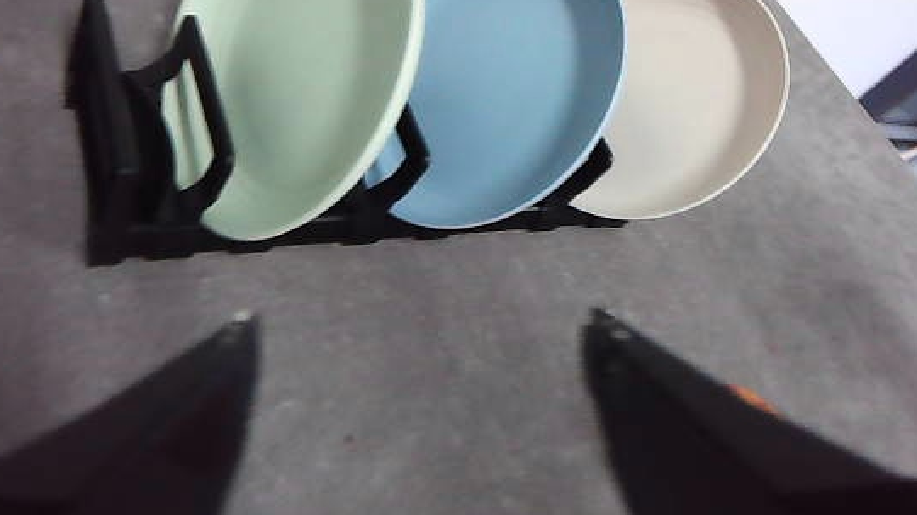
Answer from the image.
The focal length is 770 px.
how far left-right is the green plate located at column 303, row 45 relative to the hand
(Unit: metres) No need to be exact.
0.07 metres to the left

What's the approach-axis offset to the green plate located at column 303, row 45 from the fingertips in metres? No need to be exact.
Around 0.31 metres

